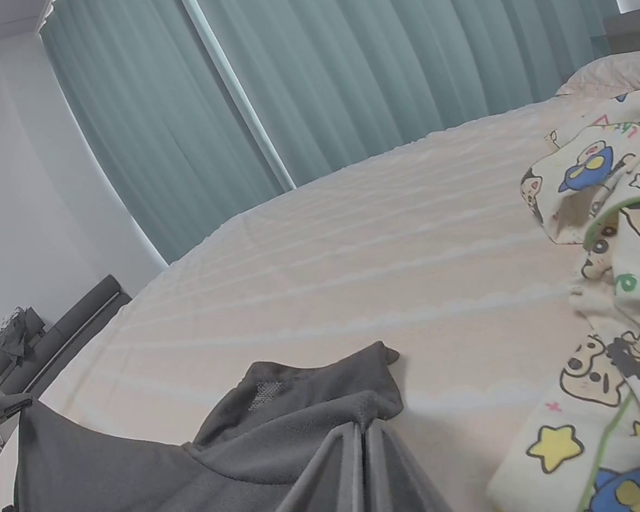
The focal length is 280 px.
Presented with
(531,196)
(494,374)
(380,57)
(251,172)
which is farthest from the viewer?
(251,172)

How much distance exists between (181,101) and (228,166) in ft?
1.648

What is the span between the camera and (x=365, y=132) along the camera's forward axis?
128.9 cm

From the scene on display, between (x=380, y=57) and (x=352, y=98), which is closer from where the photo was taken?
(x=380, y=57)

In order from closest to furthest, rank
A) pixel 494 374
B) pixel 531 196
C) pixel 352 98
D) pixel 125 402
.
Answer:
1. pixel 494 374
2. pixel 531 196
3. pixel 125 402
4. pixel 352 98

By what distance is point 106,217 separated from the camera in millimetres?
2072

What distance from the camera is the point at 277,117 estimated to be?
4.595 feet

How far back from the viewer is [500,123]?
0.636 metres

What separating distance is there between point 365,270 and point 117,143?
236.7cm

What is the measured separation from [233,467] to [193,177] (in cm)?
194.7

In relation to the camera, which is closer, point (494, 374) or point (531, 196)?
point (494, 374)

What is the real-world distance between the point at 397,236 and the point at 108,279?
2452 millimetres

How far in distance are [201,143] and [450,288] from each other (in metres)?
1.799

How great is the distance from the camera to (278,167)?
1.561m

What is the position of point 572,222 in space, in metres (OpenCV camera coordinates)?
(0.194, -0.031, 0.167)

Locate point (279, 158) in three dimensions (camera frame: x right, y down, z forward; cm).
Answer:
(-22.7, -53.3, 152.5)

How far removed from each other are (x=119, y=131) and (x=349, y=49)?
5.605 ft

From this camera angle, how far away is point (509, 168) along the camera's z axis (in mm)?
360

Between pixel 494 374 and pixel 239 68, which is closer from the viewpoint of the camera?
pixel 494 374

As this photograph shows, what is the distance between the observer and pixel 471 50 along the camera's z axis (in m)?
0.933

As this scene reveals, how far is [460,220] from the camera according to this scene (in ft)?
0.988

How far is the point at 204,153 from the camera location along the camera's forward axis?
166.6 centimetres

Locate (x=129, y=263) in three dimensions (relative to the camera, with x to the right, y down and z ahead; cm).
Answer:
(-163.9, 3.9, 220.4)
